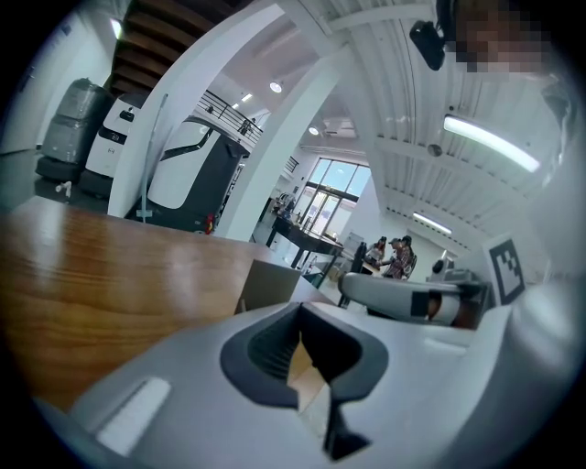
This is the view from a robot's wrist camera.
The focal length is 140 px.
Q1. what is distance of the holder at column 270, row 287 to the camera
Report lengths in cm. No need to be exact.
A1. 19 cm

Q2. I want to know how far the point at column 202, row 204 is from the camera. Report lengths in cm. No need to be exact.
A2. 107 cm

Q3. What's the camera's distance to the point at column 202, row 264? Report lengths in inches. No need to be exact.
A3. 13 in

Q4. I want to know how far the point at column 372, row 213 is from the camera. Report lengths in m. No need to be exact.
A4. 4.98 m

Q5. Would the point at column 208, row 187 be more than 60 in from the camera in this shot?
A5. No

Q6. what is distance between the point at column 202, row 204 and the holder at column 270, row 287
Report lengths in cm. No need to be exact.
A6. 123 cm

